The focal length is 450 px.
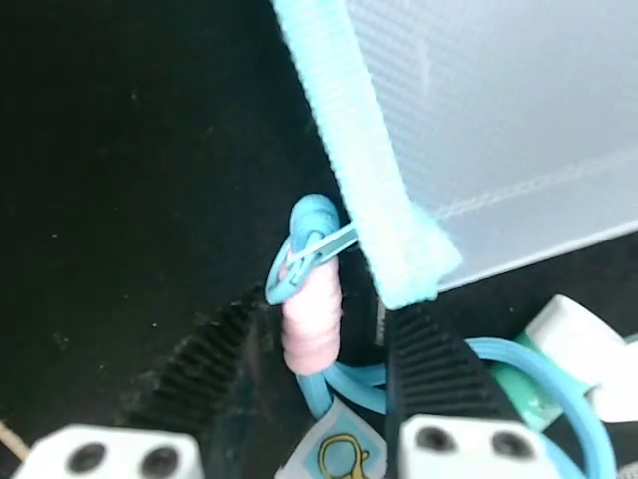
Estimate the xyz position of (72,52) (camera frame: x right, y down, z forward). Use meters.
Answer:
(-0.057, -0.043, 0.107)

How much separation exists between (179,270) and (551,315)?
0.10m

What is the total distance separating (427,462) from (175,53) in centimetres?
9.9

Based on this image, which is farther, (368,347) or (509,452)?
(368,347)

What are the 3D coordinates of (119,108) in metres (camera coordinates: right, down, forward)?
(-0.047, -0.031, 0.111)

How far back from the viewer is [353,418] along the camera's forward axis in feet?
0.45

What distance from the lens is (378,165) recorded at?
85mm

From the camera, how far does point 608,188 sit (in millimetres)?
115

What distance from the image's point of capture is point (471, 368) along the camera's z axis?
0.310ft

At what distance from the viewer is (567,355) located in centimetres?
11.8

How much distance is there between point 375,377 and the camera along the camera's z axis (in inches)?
5.15

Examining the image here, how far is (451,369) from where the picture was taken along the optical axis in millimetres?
95

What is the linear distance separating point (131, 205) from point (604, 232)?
0.12m

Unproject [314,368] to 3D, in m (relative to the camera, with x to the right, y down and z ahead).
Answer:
(0.000, 0.037, 0.123)

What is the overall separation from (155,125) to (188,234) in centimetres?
2.9

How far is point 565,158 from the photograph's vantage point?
4.46 inches

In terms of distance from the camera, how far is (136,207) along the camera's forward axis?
0.12 meters

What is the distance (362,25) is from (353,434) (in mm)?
114

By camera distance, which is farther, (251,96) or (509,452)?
(251,96)

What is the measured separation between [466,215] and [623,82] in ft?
0.15
